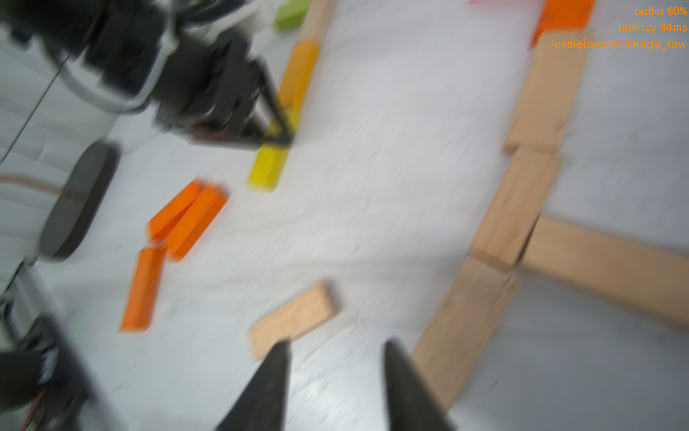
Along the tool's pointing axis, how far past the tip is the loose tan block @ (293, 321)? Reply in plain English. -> Approximately 0.071 m.
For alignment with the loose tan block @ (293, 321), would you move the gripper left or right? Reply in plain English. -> Left, as far as I can tell.
